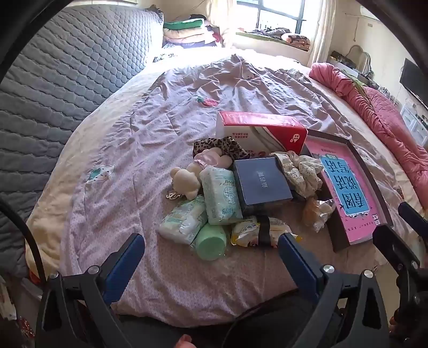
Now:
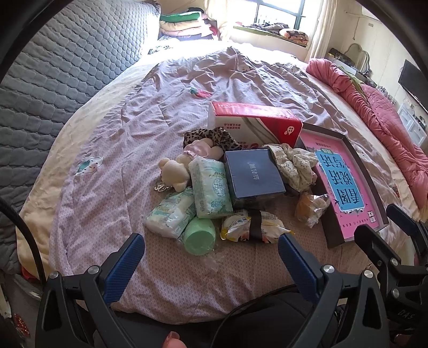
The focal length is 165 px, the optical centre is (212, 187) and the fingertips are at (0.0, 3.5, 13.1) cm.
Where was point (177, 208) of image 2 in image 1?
[189, 215]
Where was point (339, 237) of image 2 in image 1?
[345, 241]
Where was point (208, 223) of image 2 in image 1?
[219, 229]
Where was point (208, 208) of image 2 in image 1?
[220, 215]
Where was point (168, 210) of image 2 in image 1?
[181, 217]
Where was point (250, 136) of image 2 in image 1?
[257, 144]
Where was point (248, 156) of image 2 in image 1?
[256, 164]
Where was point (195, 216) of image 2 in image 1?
[206, 223]
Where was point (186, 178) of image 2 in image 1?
[197, 187]
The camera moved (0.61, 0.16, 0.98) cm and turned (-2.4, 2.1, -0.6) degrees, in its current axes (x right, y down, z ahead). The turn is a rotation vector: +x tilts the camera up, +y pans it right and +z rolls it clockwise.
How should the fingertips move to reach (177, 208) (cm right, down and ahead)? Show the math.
In image 1: (189, 215)
Lens distortion: small
With the camera's turn undone = (189, 215) rotated by (2.4, -2.1, 0.6) degrees = (183, 208)
Disparity in x = 183 - 177 = 6 px, too small to triangulate
Estimated depth: about 20.2 cm
Right of the camera = (x - centre x) * depth / focal length = (177 - 212) * 20.2 / 165 = -4.3 cm
Down from the camera = (y - centre y) * depth / focal length = (208 - 187) * 20.2 / 165 = 2.6 cm
From the fingertips = (right, down, depth) - fingertips = (-4.3, 2.6, 20.2) - (0.0, 3.5, 13.1) = (-4.3, -0.9, 7.1) cm
Would the fingertips close on that exact spot? no
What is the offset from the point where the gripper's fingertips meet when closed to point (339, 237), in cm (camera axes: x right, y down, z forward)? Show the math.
In image 1: (345, 241)
Lens distortion: too large to triangulate
Estimated depth: about 19.7 cm
Right of the camera: about 20.5 cm
Down from the camera: about 8.1 cm
From the fingertips = (right, down, depth) - fingertips = (20.5, 8.1, 19.7) - (0.0, 3.5, 13.1) = (20.5, 4.6, 6.6) cm
Would the fingertips close on that exact spot? no
